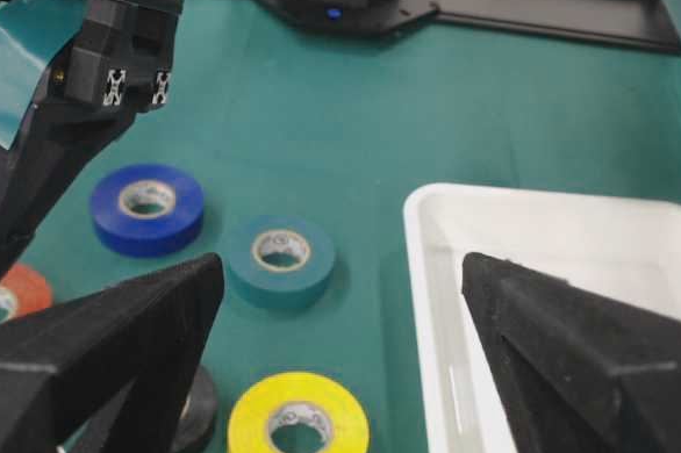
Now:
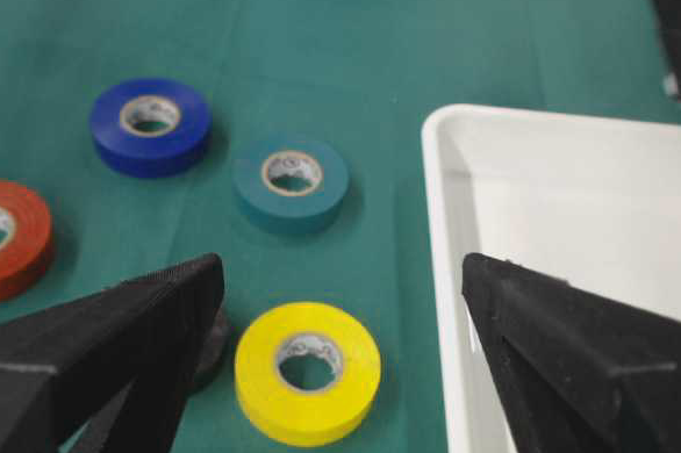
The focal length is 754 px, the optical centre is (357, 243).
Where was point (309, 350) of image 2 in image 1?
[300, 419]
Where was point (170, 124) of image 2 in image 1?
[165, 207]
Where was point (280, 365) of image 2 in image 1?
[271, 434]
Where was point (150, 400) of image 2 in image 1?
on the gripper
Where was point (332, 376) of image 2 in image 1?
[322, 444]
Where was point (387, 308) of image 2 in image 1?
[374, 377]
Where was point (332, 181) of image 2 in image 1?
[320, 257]
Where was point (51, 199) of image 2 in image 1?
[52, 278]
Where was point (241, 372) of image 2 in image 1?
[233, 438]
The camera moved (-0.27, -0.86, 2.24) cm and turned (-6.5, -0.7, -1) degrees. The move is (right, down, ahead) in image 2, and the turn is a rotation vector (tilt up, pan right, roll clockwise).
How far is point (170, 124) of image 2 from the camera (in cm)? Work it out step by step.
Match in image 1: (165, 207)
Lens distortion: small
Without the rotation = (165, 207) rotated by (6.5, 0.7, 1) degrees = (174, 117)
Parallax in y = 117 − 124 = -7 px, too small to triangulate
Depth ≈ 49.1 cm
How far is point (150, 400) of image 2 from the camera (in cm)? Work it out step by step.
Match in image 1: it moves with the camera, so can't triangulate
Depth ≈ 12.6 cm
